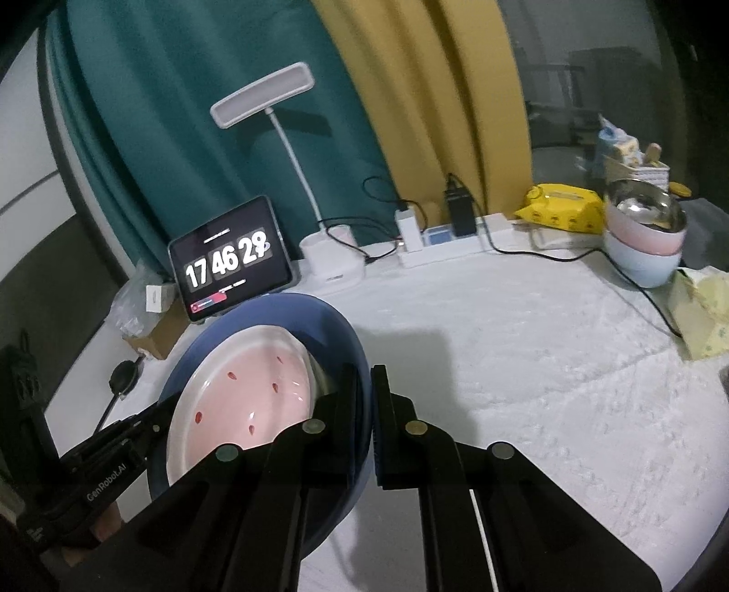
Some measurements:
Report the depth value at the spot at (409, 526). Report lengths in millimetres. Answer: 157 mm, roughly.
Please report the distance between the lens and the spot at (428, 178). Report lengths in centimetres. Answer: 40.0 cm.
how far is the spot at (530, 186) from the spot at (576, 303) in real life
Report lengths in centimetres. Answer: Somewhere around 22.6 cm.
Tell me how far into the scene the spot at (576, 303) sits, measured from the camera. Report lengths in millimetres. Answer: That's 253 mm.
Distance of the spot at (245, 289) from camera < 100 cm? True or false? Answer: true
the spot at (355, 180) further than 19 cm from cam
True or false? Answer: true
